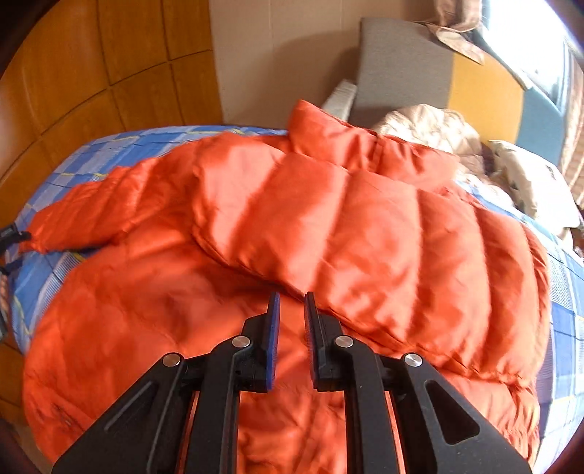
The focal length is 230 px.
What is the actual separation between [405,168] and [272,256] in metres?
0.18

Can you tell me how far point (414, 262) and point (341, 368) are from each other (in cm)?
10.6

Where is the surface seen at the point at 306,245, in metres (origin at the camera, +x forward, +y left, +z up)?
(0.146, -0.009, -0.001)

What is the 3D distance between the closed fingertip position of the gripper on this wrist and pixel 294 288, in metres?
0.01

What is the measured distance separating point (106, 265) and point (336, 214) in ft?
0.66

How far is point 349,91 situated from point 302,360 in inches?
30.57

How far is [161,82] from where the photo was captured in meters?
0.78

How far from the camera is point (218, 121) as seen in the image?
4.520 feet

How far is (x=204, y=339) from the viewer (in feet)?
0.39

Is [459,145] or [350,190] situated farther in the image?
[459,145]

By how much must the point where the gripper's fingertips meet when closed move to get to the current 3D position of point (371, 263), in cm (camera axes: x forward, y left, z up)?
(1.1, -5.1, 2.4)

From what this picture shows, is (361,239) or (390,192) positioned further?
(390,192)

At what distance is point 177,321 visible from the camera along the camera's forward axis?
12.2 cm

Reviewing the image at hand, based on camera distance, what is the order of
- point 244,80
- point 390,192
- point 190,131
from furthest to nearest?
point 244,80
point 190,131
point 390,192

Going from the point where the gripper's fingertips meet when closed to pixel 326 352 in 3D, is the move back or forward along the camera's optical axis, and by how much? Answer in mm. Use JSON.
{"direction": "back", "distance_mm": 57}

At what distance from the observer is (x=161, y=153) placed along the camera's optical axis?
0.33 metres

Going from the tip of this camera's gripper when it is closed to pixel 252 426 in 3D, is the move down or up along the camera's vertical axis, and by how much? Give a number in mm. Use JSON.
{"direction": "down", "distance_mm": 57}

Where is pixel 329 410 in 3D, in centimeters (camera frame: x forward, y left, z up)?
(9.7, -2.0, -9.1)

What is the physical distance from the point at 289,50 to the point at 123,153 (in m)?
1.07

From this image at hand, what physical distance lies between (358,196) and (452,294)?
105 millimetres

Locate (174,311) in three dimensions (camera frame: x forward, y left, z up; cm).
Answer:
(12.6, 7.5, -4.3)

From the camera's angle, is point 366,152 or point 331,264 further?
point 366,152

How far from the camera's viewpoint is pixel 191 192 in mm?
164

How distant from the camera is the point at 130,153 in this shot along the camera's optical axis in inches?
14.09

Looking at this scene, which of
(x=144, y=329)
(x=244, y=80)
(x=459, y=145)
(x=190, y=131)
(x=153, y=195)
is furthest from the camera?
(x=244, y=80)

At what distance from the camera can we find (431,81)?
0.56 meters

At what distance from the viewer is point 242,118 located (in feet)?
4.48
